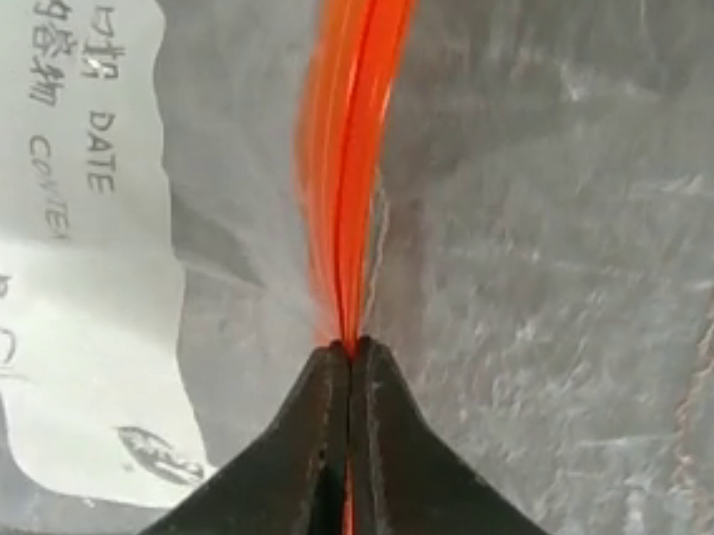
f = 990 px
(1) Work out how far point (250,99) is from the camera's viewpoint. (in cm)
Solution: Around 16.4 cm.
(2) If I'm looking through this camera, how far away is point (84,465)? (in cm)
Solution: Around 23.4 cm.
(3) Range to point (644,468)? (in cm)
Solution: Around 19.6 cm.
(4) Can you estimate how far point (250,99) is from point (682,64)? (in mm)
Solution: Around 69 mm.
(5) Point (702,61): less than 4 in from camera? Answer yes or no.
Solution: No.
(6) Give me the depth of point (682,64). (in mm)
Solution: Around 144 mm.
